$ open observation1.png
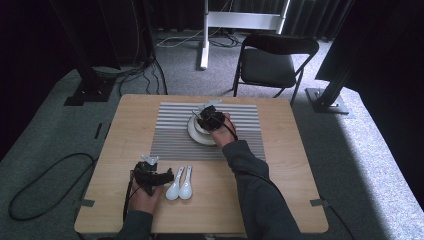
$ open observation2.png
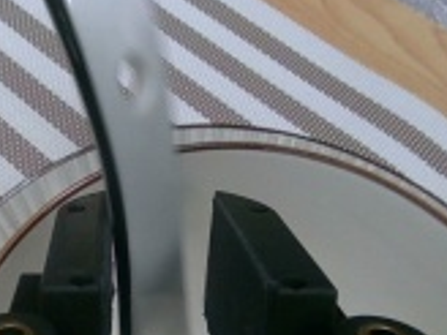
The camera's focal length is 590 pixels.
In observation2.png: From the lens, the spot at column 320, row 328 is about 7.7 cm away.
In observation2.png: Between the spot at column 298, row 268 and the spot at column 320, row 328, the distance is 0.8 cm.
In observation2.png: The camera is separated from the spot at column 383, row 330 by 7.6 cm.
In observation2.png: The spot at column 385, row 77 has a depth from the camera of 26.7 cm.
